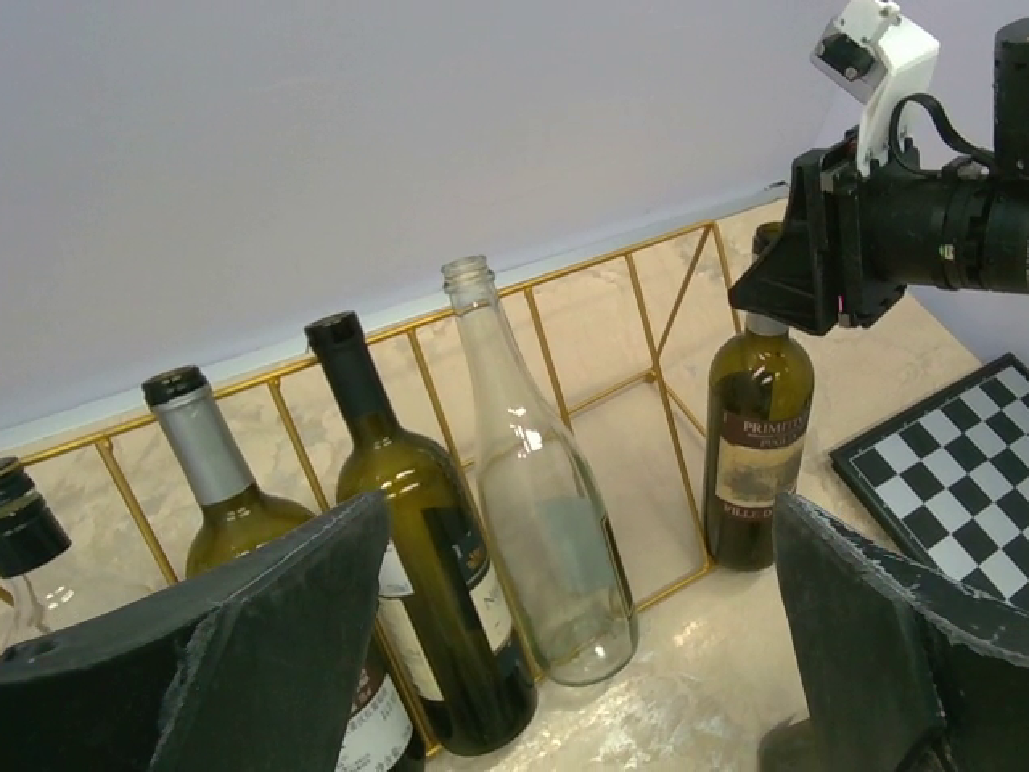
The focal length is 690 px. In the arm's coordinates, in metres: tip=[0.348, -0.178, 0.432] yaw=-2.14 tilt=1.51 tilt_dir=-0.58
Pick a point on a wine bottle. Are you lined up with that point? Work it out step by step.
Wine bottle: at (547, 518)
Where the gripper would land if it went straight down: below the image
Error right in the image ≈ 0.015 m
Error up in the image ≈ 0.141 m
Image right, in the arm's axes = (cos(yaw), sin(yaw)) = (cos(-2.14), sin(-2.14)) = (-0.539, -0.842)
Image up, in the arm's axes = (-sin(yaw), cos(yaw)) = (0.842, -0.539)
Move = error right * image right + error up * image up = 0.015 * (-0.539, -0.842) + 0.141 * (0.842, -0.539) = (0.111, -0.089) m
Target = tip + move = (0.348, -0.178) + (0.111, -0.089) = (0.459, -0.267) m
Length of the move = sqrt(0.111^2 + (-0.089)^2) = 0.142 m
Lined up (within 0.02 m)? 0.142 >= 0.02, so no
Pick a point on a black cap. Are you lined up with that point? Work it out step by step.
Black cap: at (177, 381)
Where the gripper would land if it went straight down: below the image
Error right in the image ≈ -0.182 m
Error up in the image ≈ 0.144 m
Image right, in the arm's axes = (cos(yaw), sin(yaw)) = (cos(-2.14), sin(-2.14)) = (-0.539, -0.842)
Image up, in the arm's axes = (-sin(yaw), cos(yaw)) = (0.842, -0.539)
Move = error right * image right + error up * image up = -0.182 * (-0.539, -0.842) + 0.144 * (0.842, -0.539) = (0.219, 0.076) m
Target = tip + move = (0.348, -0.178) + (0.219, 0.076) = (0.567, -0.102) m
Length of the move = sqrt(0.219^2 + 0.076^2) = 0.232 m
Lined up (within 0.02 m)? 0.232 >= 0.02, so no
